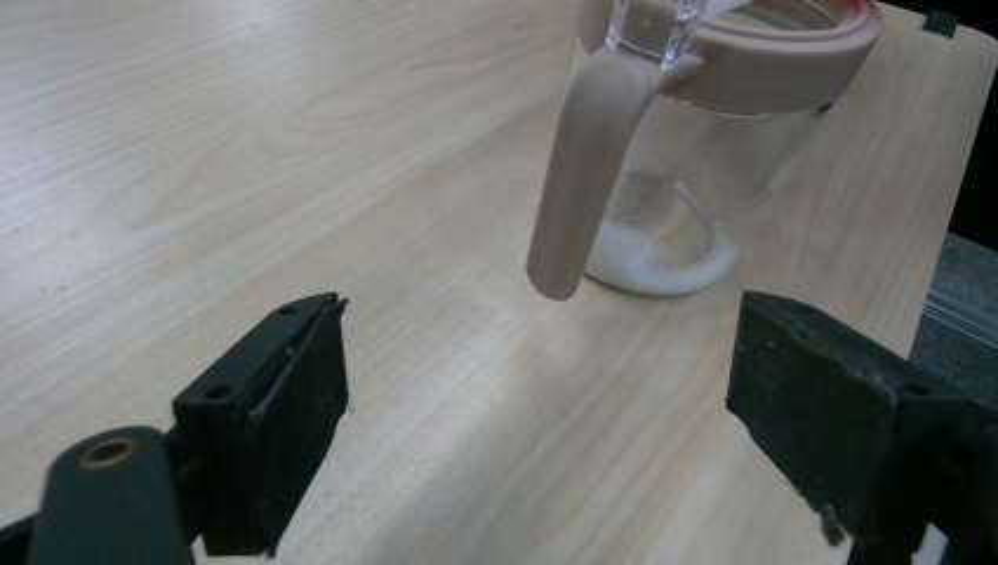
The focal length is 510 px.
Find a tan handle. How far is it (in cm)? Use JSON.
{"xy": [615, 88], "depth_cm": 11.0}
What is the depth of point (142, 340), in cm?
15.2
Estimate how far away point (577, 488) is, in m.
0.136
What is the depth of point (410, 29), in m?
0.314
